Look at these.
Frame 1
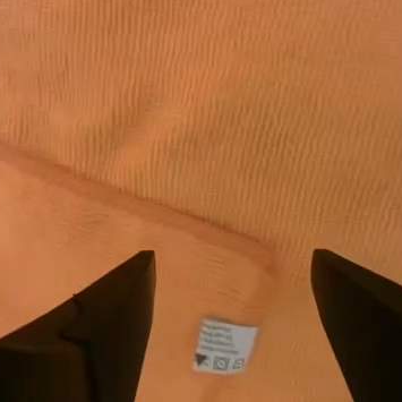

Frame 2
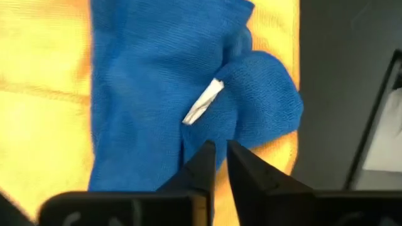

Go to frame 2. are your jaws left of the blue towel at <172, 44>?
No.
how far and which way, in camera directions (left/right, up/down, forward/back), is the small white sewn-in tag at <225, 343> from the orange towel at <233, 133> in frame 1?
Left: 0.1 cm, down: 7.6 cm, forward: 2.0 cm.
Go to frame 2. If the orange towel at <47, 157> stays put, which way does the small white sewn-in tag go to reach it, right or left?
Left.
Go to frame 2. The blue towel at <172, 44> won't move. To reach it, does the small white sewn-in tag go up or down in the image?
Up.
